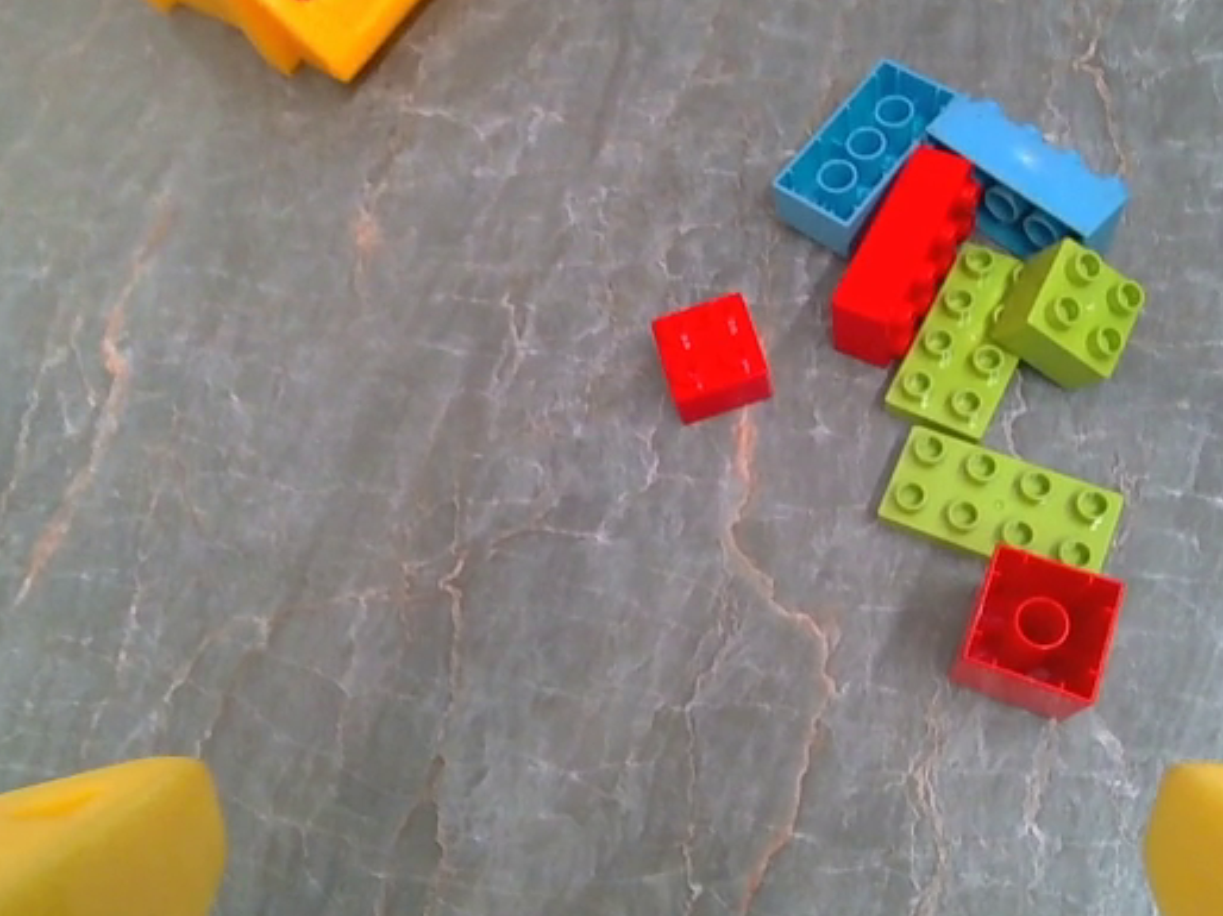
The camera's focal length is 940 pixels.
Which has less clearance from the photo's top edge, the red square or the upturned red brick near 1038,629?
the red square
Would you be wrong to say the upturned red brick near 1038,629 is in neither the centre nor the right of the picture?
yes
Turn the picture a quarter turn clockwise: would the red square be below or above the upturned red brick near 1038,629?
above
